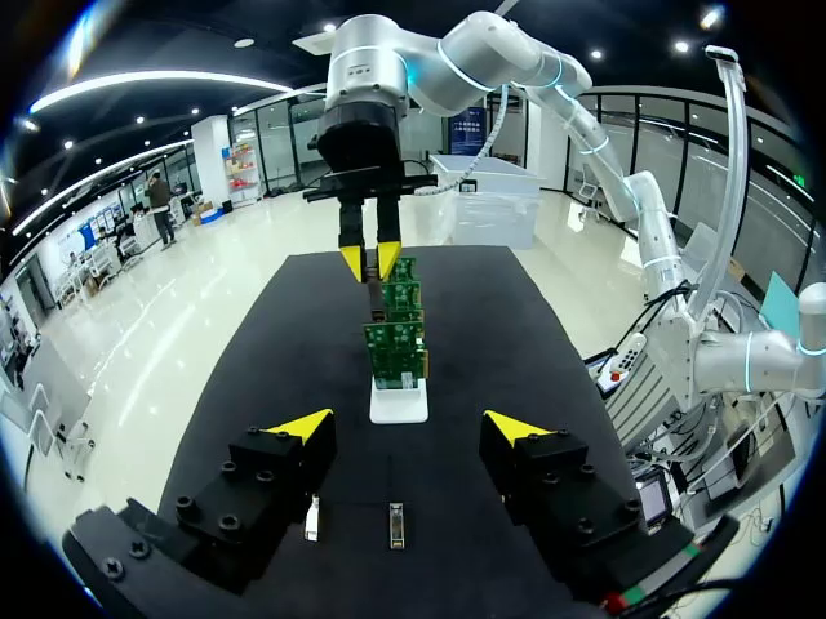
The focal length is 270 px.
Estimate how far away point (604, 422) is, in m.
0.318
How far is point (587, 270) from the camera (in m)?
2.269
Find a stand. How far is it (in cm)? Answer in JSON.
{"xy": [399, 404], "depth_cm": 36.9}
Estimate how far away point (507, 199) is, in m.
2.231
